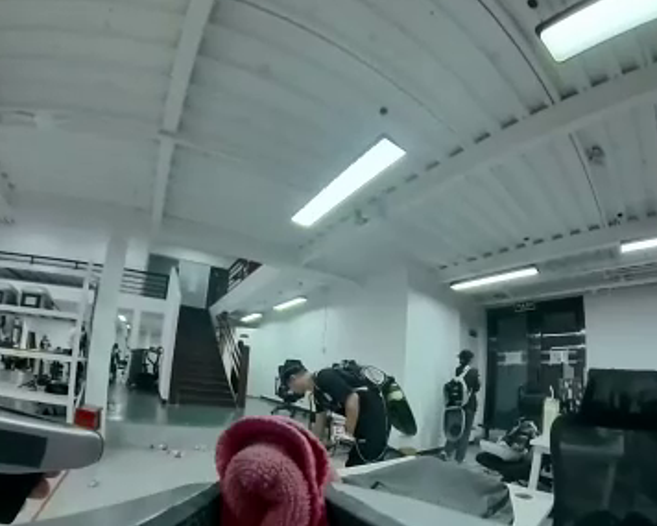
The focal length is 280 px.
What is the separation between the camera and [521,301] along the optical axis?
179.91 inches

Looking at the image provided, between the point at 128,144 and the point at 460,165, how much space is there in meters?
2.781

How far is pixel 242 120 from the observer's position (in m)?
2.114

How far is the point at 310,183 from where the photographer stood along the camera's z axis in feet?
9.329

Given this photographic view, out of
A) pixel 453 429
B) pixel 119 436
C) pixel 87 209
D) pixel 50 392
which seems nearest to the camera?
pixel 50 392

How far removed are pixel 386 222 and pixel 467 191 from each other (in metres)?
0.983

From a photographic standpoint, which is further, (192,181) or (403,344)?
(403,344)

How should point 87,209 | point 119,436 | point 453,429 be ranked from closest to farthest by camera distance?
point 119,436, point 87,209, point 453,429

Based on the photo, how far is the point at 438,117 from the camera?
205.0 cm

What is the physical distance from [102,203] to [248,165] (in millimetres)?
1947

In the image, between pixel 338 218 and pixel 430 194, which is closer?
pixel 430 194

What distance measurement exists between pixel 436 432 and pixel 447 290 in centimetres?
228.9

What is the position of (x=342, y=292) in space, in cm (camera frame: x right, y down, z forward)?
(25.7, 52.4, 512.6)

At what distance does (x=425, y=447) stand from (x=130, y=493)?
384.4 cm

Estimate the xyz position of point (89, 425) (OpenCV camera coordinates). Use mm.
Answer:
(-2217, 1390, 1689)

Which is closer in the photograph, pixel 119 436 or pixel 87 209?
pixel 119 436

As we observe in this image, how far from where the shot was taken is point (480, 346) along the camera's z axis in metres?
4.983

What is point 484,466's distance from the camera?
1922mm

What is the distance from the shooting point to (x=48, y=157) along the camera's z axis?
2.011 meters

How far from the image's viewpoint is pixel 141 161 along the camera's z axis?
235.9 centimetres

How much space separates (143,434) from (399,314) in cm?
383.1

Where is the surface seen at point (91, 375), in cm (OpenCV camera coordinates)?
(-252.8, 106.3, 214.4)

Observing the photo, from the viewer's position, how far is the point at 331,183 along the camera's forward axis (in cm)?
217.3
